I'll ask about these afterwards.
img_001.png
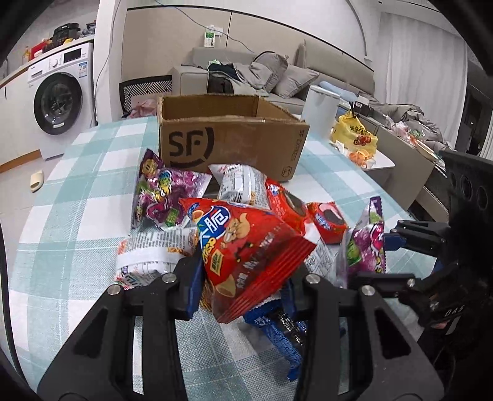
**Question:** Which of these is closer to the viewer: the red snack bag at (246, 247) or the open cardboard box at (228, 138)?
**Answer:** red snack bag

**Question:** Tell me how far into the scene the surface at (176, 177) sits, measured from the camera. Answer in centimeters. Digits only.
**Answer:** 20.1

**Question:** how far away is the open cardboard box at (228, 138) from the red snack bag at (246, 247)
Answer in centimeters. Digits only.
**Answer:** 16.8

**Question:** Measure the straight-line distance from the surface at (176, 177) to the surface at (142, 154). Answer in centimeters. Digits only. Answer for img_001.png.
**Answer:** 17.5

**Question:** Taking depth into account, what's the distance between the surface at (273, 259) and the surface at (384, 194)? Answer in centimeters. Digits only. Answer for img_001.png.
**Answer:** 40.7

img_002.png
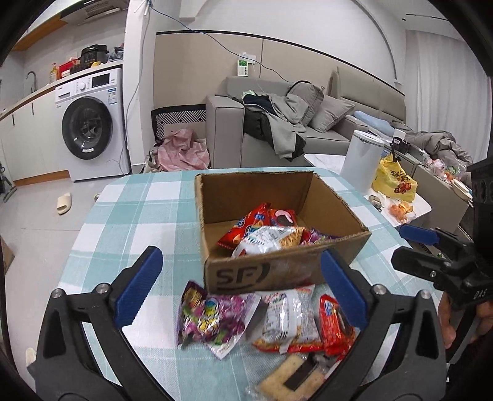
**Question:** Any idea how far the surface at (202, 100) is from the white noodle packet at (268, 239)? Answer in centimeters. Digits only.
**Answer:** 182.5

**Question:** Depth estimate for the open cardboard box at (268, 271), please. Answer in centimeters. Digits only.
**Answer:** 17.7

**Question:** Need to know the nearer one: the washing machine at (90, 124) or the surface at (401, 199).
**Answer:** surface at (401, 199)

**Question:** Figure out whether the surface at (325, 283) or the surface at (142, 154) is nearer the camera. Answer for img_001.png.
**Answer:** surface at (325, 283)

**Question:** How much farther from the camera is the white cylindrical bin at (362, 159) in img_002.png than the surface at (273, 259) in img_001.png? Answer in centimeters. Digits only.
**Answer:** 51.5

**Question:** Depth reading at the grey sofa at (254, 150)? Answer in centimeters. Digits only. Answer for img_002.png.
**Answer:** 126.1

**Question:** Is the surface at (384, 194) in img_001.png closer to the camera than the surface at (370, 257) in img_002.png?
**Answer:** nope

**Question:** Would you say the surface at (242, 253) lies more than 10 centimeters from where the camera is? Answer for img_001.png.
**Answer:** nope

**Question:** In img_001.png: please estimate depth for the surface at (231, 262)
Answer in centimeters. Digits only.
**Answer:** 7.6

